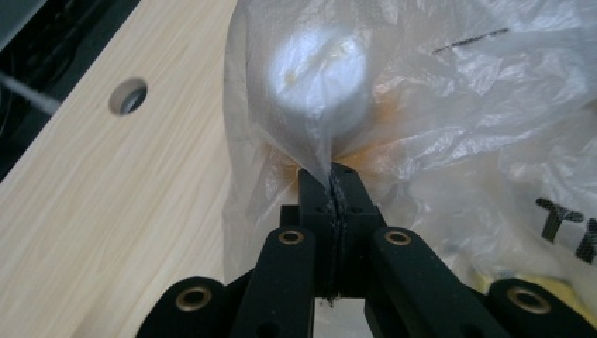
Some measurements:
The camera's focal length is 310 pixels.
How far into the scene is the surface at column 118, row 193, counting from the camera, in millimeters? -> around 295 millimeters
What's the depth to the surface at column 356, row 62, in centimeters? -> around 15.6 centimeters
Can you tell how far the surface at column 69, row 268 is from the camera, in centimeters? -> around 27.7 centimeters
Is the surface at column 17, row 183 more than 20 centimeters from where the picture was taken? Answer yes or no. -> yes
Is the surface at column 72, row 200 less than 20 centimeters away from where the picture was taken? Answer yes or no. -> no
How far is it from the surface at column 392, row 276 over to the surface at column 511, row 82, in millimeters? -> around 217 millimeters
